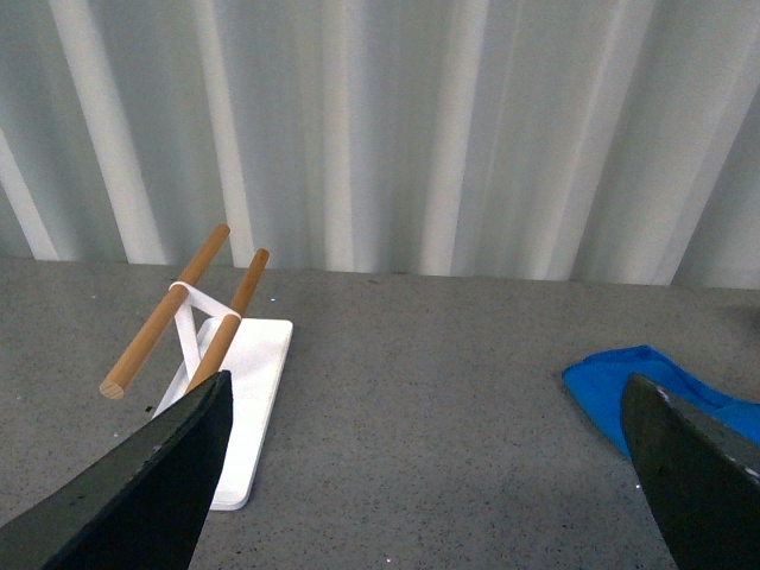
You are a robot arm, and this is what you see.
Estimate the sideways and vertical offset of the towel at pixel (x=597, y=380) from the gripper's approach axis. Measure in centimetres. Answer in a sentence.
Move 21.8 cm to the right and 25.5 cm down.

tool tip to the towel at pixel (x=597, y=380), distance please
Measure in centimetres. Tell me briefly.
Close to 45.0 cm.

